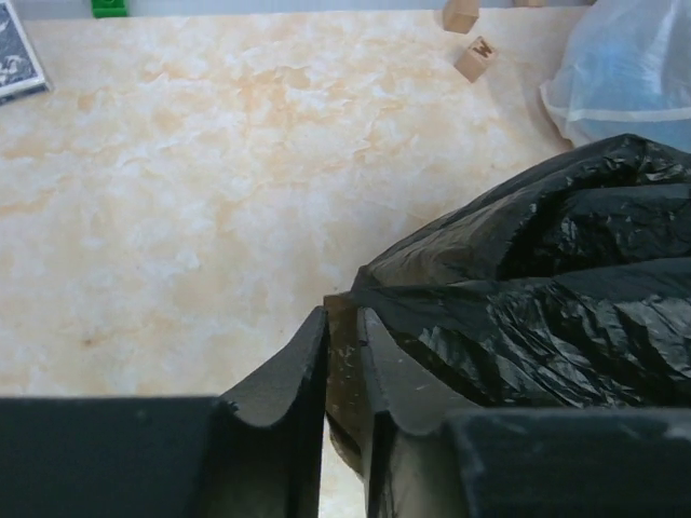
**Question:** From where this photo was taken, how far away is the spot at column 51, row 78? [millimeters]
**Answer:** Approximately 425mm.

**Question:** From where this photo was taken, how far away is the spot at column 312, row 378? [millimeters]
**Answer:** Approximately 96mm.

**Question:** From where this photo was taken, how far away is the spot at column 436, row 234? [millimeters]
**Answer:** Approximately 248mm.

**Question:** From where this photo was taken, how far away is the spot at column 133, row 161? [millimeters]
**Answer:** Approximately 424mm.

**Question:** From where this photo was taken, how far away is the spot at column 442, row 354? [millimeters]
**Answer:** Approximately 162mm.

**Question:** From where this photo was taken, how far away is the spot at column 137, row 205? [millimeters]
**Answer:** Approximately 416mm.

